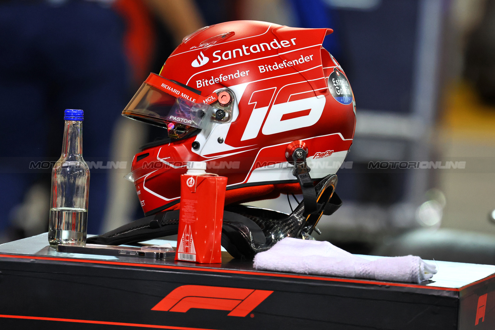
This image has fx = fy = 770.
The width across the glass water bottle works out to 5.4 cm.
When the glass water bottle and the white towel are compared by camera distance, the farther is the glass water bottle.
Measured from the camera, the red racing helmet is 112.9 cm away.
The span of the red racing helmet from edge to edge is 27.1 cm.
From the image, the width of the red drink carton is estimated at 5.7 cm.
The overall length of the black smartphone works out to 16.2 cm.
